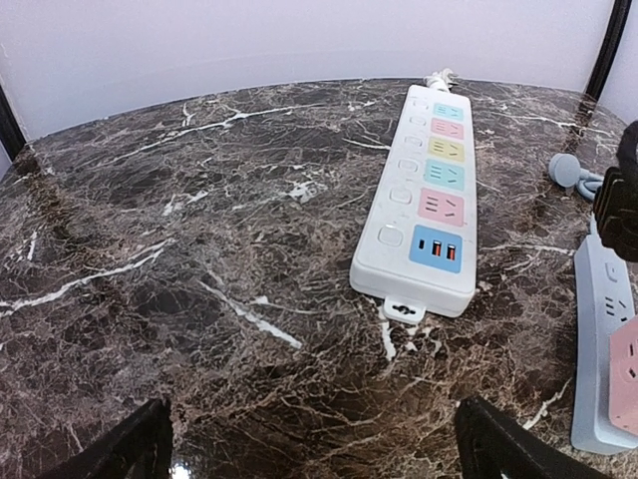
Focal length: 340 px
The distance between the camera and the white power strip near 424,200 comes out to 9.5 inches.
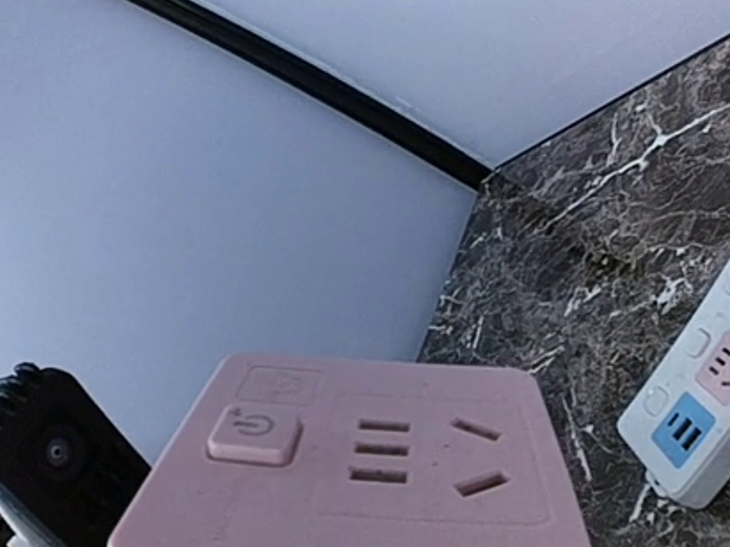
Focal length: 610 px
The distance between the camera and pixel 398,7 comes out to 25.1 inches.
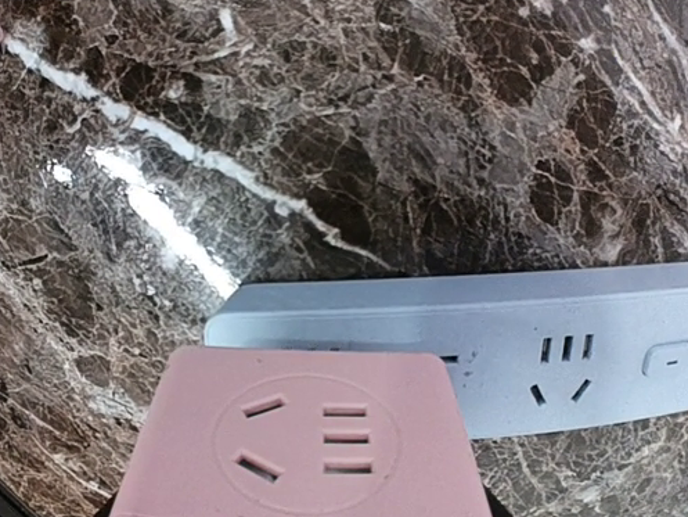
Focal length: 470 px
The distance between the camera and the blue-grey power strip near 590,349 comes out to 4.7 inches.
